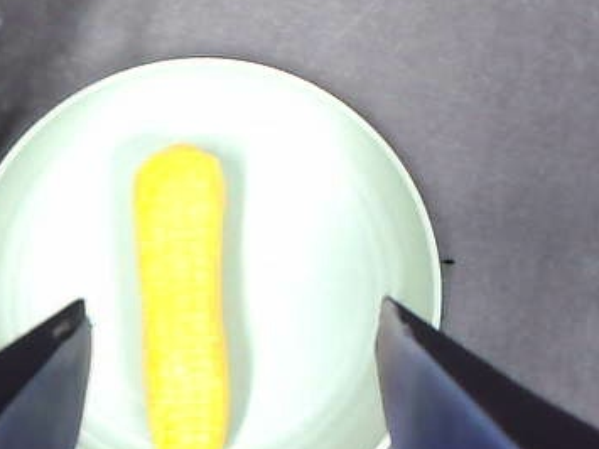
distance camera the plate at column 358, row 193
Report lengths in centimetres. 34.8 cm
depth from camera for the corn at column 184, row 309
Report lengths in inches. 11.8 in
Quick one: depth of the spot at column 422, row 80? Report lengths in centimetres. 37.8 cm
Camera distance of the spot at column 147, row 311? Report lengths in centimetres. 30.2 cm
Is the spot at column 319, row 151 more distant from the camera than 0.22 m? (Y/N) Y
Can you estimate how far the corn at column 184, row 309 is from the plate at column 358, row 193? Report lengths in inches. 3.9 in
